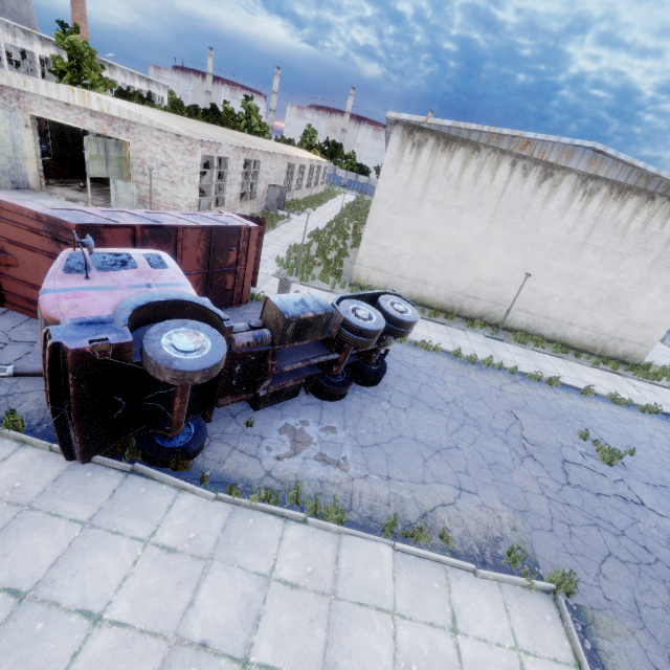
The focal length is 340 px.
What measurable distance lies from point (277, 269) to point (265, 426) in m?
11.2

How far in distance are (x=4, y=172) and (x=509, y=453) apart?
26.9 meters

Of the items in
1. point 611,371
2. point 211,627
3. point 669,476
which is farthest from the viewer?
point 611,371

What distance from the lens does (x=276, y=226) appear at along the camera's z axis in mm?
26531

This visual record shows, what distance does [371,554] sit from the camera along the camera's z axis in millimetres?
5871

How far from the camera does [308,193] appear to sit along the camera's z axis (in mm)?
49344

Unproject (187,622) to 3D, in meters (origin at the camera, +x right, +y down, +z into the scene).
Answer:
(-1.99, 3.88, 4.53)

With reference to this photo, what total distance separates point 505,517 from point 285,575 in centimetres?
497

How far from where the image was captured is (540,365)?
15.3m

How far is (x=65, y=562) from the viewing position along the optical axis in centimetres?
478

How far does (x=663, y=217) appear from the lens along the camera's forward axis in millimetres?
15094

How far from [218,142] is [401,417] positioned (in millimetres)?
19198

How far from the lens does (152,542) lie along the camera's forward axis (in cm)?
527

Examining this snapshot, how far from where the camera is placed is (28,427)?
6457 mm

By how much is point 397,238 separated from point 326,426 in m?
11.7

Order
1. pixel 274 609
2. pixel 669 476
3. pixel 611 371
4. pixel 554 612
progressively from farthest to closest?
pixel 611 371 → pixel 669 476 → pixel 554 612 → pixel 274 609

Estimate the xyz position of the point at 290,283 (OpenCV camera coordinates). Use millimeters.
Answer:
(-1720, -2004, 12953)

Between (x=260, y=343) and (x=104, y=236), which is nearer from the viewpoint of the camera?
(x=260, y=343)

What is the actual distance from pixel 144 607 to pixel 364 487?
4164mm

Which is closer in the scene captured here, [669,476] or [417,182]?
[669,476]

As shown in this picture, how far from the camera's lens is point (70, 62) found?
26453 millimetres

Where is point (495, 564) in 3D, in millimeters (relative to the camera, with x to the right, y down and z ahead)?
(3049, 4359, 6355)
